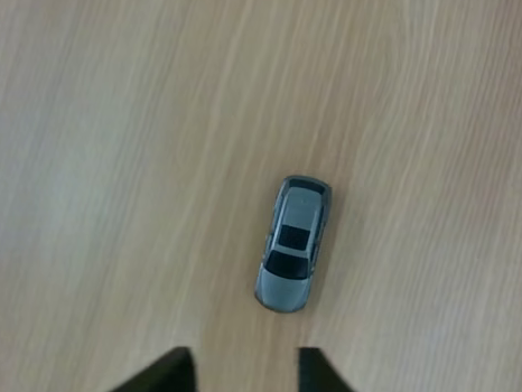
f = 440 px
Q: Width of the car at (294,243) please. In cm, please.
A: Approximately 2.5 centimetres
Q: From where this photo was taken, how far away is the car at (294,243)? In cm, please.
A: Approximately 20.7 centimetres
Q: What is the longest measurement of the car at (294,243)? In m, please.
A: Approximately 0.067 metres
